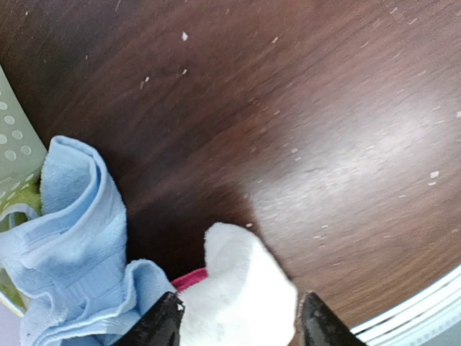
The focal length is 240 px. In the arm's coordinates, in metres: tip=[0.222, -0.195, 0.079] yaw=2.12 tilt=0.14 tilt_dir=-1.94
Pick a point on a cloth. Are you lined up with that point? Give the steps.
Cloth: at (245, 302)
Where the gripper would land: (244, 255)
Offset right in the image ≈ 0.002 m
Offset up in the image ≈ -0.016 m
Image right, in the arm's axes = (cos(yaw), sin(yaw)) = (cos(2.12), sin(2.12)) = (-0.522, 0.853)
Image up, in the arm's axes = (-sin(yaw), cos(yaw)) = (-0.853, -0.522)
Move = offset right × image right + offset up × image up = 0.002 × (-0.522, 0.853) + (-0.016) × (-0.853, -0.522) = (0.013, 0.010) m
Target = tip + move = (0.222, -0.195) + (0.013, 0.010) = (0.235, -0.185) m
Length of the move = √(0.013² + 0.010²) = 0.016 m
Lined up (within 0.02 m)? 0.016 < 0.02, so yes
